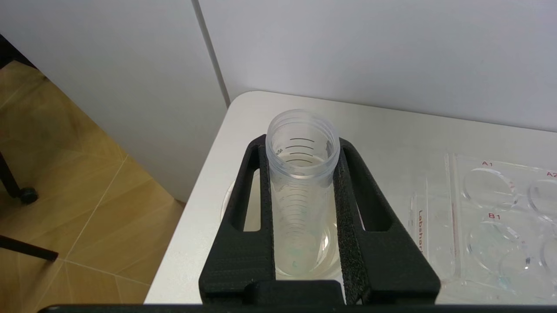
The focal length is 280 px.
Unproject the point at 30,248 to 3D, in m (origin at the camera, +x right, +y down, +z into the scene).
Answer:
(-0.868, 0.332, 0.985)

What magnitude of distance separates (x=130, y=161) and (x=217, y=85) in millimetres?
1137

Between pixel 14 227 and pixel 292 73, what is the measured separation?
1.495 m

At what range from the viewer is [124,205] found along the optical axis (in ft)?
3.925

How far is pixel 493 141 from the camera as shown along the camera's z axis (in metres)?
0.285

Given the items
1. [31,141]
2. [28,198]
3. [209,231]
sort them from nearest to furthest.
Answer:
[209,231] < [28,198] < [31,141]

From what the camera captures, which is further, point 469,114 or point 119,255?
point 119,255

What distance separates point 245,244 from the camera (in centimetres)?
7.6

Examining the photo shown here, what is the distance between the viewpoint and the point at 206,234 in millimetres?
254

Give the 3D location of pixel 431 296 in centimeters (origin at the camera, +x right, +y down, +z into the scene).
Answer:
(3.6, 3.3, 6.4)

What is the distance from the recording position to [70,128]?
1.461 meters

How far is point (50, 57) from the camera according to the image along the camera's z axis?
0.475 metres

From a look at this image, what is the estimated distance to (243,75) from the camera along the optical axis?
32.8 centimetres

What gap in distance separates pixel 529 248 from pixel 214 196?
10.24 inches

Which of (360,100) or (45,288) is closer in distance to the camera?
(360,100)

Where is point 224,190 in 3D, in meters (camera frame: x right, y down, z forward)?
(-0.050, 0.036, 0.277)

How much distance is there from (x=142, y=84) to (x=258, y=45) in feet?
0.817

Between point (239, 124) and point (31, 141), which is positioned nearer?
point (239, 124)

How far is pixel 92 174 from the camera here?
1.294 m

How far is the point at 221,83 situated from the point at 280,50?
0.346 feet

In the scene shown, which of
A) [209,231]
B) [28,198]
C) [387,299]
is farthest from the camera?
[28,198]

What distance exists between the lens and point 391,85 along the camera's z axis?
288 millimetres

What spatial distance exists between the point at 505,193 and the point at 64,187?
1565 millimetres
